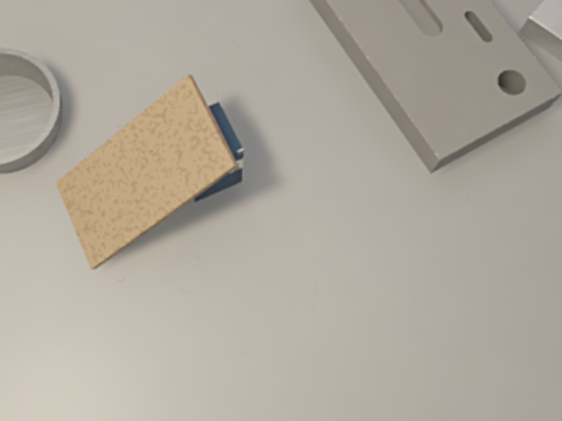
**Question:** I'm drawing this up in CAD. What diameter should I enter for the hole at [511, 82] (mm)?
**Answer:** 23

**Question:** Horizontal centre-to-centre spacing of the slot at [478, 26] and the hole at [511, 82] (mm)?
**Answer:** 54

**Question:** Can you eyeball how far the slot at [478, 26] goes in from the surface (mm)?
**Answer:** 13

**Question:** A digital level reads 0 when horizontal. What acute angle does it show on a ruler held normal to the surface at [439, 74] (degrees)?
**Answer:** 90

